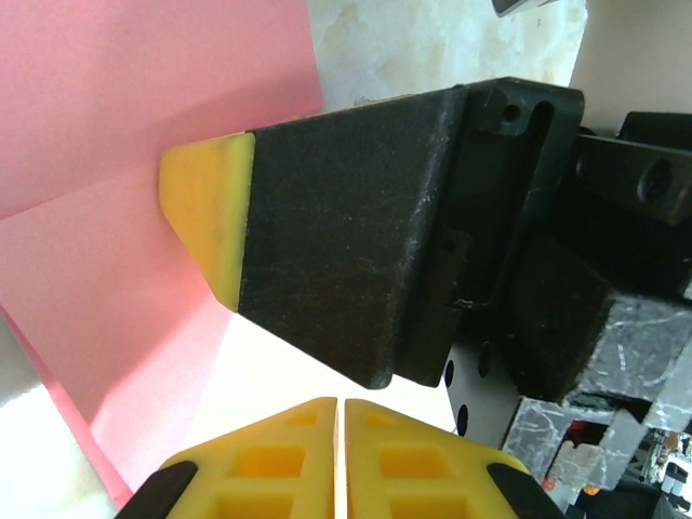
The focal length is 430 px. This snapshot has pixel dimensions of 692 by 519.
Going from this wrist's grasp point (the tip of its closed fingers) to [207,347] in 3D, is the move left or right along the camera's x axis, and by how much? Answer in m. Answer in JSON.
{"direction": "left", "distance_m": 0.040}

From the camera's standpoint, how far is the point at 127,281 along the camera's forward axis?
4.08 inches

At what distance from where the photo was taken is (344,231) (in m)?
0.074

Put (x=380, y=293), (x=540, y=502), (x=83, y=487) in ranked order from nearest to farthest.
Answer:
(x=540, y=502), (x=380, y=293), (x=83, y=487)

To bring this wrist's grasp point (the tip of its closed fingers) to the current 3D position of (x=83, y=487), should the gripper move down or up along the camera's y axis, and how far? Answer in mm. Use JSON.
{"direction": "down", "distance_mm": 23}

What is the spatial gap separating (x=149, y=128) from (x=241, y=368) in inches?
3.00

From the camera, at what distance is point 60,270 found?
0.092m

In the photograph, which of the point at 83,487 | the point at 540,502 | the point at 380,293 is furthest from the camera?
the point at 83,487

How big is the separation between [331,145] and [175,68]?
0.179ft

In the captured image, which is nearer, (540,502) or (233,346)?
(540,502)

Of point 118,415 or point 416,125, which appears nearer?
point 416,125

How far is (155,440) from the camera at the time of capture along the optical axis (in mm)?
120

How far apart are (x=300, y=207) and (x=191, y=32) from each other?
0.195 feet

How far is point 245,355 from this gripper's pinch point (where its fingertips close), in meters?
0.053

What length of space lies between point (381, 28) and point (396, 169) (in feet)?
0.329

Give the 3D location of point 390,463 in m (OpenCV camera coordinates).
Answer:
(0.009, 0.034, 0.072)

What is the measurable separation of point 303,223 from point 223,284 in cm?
2.0

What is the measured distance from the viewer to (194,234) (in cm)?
8.8

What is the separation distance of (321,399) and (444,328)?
0.030 metres

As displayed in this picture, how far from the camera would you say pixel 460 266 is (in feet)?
0.250

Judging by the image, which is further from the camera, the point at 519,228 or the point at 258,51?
the point at 258,51

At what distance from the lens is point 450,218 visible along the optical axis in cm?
7.6

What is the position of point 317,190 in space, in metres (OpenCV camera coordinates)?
(-0.004, -0.012, 0.073)

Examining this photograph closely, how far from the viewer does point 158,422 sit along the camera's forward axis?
0.391 ft

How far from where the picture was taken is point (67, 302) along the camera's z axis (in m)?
0.095

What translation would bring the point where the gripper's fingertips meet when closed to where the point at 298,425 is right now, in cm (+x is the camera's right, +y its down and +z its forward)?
(-0.8, -0.5, -1.7)

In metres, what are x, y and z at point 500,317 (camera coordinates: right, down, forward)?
(0.030, 0.010, 0.080)
